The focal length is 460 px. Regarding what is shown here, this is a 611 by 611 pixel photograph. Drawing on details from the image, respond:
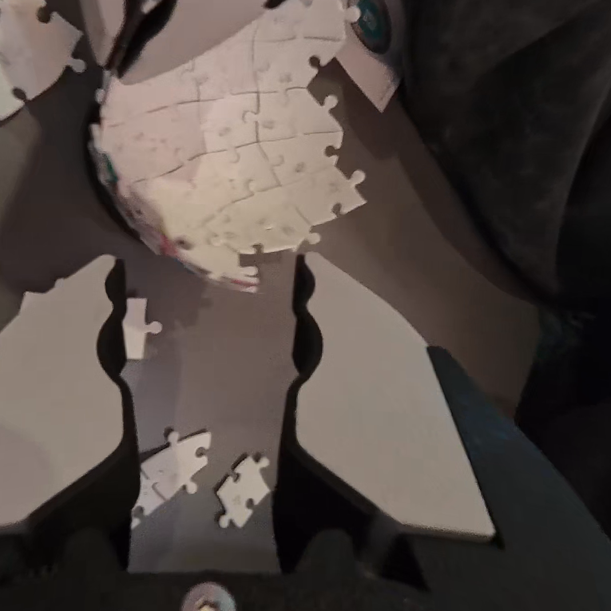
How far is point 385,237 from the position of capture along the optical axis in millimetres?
334

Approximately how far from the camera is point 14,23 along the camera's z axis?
159mm

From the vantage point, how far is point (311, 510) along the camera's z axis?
0.074 metres

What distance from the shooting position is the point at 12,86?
162mm

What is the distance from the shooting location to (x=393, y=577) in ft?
0.226

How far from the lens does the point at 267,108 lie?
0.223 m

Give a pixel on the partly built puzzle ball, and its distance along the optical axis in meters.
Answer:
(230,159), 0.222 meters

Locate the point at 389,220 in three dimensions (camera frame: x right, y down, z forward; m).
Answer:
(0.053, -0.059, 0.338)

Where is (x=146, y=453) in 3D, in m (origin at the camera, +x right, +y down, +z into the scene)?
(-0.078, 0.072, 0.213)

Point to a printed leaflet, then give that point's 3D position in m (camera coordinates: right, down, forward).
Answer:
(367, 29), at (0.036, -0.181, 0.311)

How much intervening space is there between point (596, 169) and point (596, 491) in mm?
240

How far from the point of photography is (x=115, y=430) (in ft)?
0.228

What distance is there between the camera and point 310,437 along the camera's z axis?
7.5 centimetres
